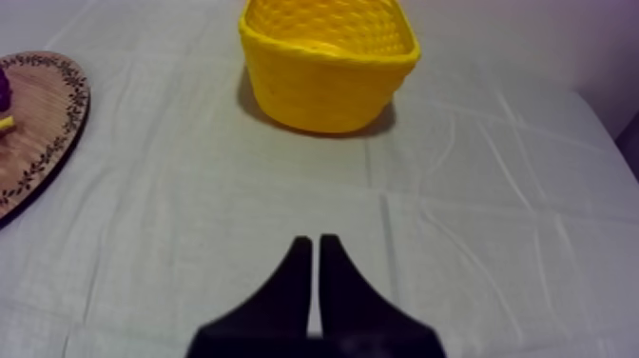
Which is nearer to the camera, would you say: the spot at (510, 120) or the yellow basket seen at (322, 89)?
yellow basket seen at (322, 89)
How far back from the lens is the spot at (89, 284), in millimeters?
227
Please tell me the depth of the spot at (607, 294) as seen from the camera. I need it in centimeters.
33.1
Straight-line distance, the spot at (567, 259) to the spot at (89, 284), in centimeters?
46.8
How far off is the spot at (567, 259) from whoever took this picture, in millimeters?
352
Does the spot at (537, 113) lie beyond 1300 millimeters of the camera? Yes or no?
no
